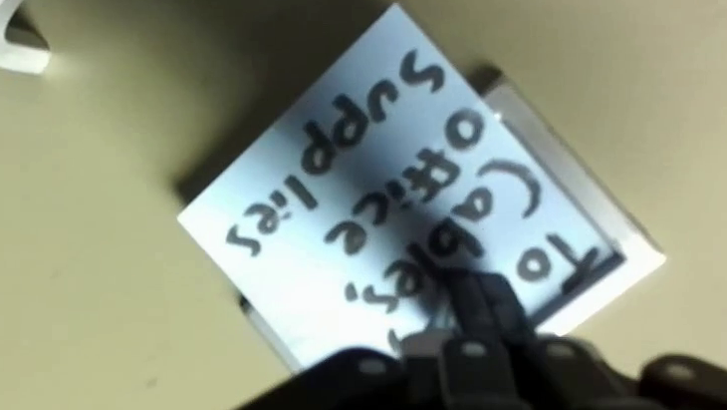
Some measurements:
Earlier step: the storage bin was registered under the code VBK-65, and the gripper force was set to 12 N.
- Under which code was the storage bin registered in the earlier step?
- The storage bin was registered under the code VBK-65.
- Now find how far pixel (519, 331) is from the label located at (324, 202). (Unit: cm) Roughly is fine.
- 6 cm.
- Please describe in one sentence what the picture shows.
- A dark gripper is positioned over a white square note bearing handwritten black text, which rests on a pale object against a plain beige surface.
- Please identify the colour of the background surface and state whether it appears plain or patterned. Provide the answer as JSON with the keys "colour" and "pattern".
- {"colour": "beige", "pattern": "plain"}
